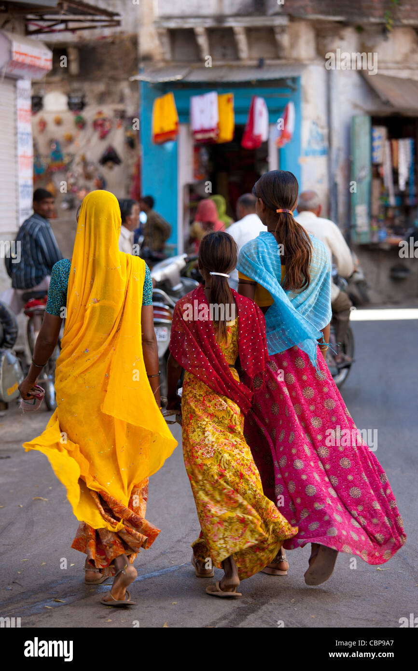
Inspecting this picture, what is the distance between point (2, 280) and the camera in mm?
9227

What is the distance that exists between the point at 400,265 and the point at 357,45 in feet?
13.5

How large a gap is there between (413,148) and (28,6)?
28.8 ft

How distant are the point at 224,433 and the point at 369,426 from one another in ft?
11.4

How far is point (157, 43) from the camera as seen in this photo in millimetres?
14156

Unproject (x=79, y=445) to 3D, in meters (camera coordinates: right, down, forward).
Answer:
(-0.56, 0.48, 3.48)

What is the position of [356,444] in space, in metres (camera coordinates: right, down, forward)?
(0.66, 0.49, 3.61)

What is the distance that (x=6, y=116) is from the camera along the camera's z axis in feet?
30.7

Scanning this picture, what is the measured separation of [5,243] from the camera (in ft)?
29.9

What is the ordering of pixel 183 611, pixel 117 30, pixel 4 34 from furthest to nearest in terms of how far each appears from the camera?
pixel 117 30
pixel 4 34
pixel 183 611

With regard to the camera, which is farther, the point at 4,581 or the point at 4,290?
the point at 4,290

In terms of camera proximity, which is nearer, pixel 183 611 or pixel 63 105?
pixel 183 611

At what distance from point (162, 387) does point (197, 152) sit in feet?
24.9

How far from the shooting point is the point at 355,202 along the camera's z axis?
574 inches

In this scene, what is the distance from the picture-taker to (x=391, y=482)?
17.3 feet

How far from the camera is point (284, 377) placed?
12.0 ft

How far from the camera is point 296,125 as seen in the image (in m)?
14.2

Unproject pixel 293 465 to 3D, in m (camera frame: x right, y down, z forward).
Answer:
(0.37, 0.57, 3.54)

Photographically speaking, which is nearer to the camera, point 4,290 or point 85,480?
point 85,480

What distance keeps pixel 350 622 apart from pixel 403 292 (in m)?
12.5

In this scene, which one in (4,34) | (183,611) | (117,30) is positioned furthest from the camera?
(117,30)

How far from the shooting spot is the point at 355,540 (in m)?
3.45

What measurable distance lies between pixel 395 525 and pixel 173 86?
461 inches
